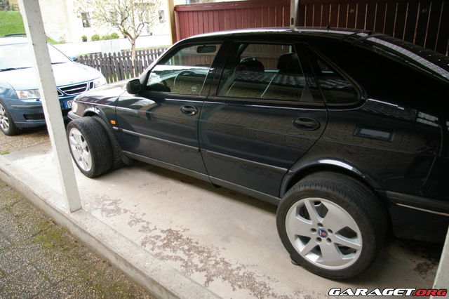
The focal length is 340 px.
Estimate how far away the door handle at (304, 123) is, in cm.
210.8
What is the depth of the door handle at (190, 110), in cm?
269.8
